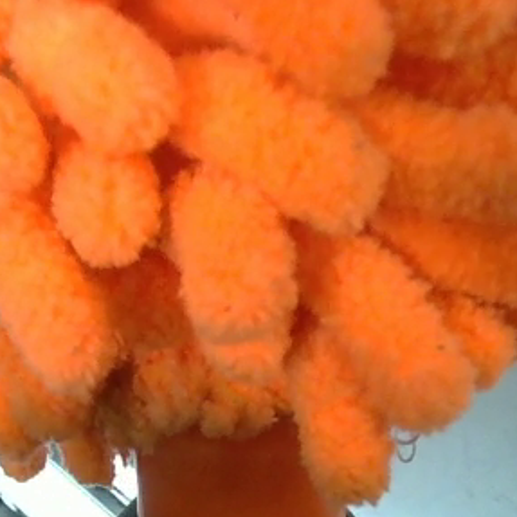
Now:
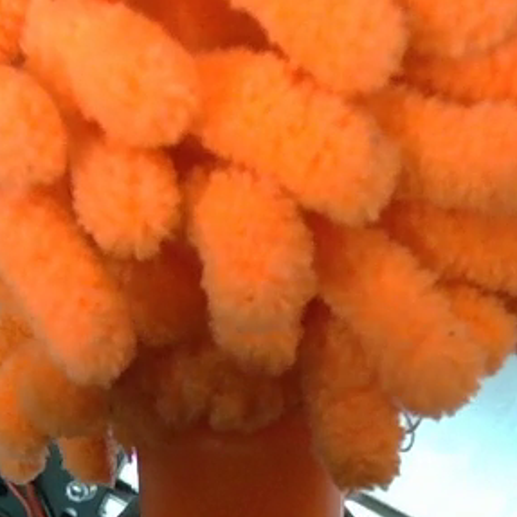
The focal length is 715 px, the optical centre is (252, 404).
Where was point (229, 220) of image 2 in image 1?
moved
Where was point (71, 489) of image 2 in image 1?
out of view
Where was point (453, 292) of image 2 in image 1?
moved
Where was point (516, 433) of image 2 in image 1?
hidden
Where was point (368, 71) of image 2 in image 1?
moved
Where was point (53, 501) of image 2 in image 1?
out of view
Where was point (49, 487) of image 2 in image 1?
out of view
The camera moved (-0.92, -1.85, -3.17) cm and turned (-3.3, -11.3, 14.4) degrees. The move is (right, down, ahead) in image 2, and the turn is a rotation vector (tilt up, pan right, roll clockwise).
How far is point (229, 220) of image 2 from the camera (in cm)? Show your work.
In image 1: it moved, so can't triangulate
Depth ≈ 5.8 cm
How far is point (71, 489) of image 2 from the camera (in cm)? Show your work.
In image 1: out of view, so can't triangulate
Depth ≈ 28.9 cm
